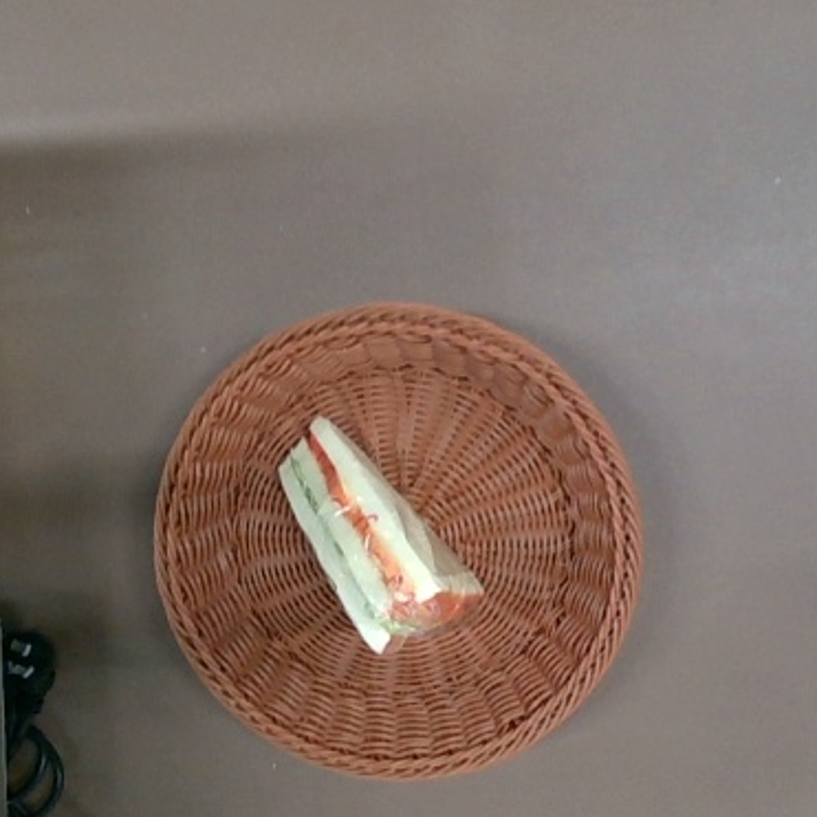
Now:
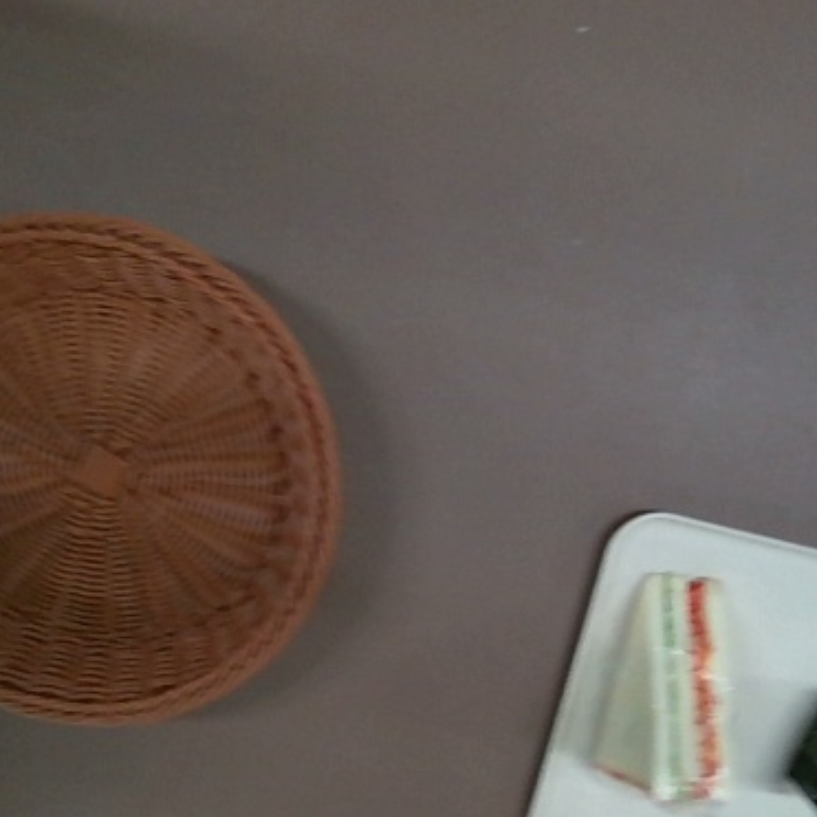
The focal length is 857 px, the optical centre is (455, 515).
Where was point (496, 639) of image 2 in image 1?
[803, 584]
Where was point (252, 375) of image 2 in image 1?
[509, 408]
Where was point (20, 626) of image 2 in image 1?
[365, 701]
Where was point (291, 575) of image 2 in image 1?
[606, 581]
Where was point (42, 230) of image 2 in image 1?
[300, 337]
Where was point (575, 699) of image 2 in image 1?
out of view
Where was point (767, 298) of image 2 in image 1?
out of view
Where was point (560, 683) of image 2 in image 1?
out of view
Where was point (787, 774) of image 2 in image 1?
out of view
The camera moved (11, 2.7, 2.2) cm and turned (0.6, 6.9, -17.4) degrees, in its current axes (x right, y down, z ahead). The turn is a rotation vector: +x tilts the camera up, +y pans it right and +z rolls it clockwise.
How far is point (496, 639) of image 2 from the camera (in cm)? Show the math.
In image 1: (803, 584)
Lens distortion: small
Corrected for the turn = (803, 584) rotated by (-0.6, -6.9, 17.4) degrees = (654, 672)
Parallax in x = 654 - 496 = 158 px
Pixels from centre = 654 - 455 = 199 px
Depth = (focal length * move right - pixels from centre * move ahead) / parallax = (857 * 11 - 199 * 2.2) / 158 = (9427 - 437.8) / 158 = 8989.2 / 158 = 56.9 cm
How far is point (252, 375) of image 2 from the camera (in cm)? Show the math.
In image 1: (509, 408)
Lens distortion: small
Corrected for the turn = (509, 408) rotated by (-0.6, -6.9, 17.4) degrees = (435, 423)
Parallax in x = 435 - 252 = 183 px
Pixels from centre = 435 - 455 = -20 px
Depth = (focal length * move right - pixels from centre * move ahead) / parallax = (857 * 11 - (-20) * 2.2) / 183 = (9427 - (-44)) / 183 = 9471 / 183 = 51.8 cm
